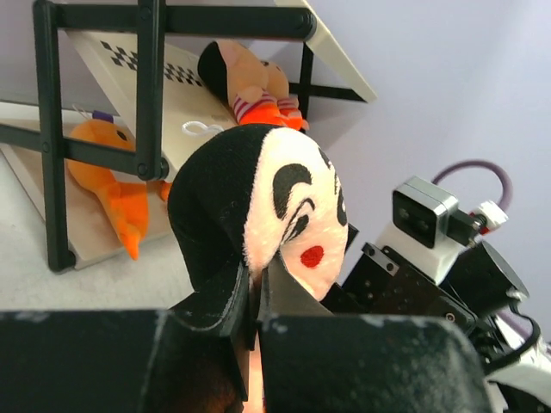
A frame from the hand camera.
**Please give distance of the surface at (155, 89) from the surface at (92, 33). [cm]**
15.0 cm

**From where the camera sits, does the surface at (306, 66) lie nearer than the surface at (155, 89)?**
No

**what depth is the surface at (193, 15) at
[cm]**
30.8 cm

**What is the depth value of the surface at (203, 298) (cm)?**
8.5 cm

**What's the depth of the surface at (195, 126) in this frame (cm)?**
45.8 cm

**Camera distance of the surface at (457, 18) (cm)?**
66.0 cm

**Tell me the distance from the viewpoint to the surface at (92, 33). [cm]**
39.4 cm

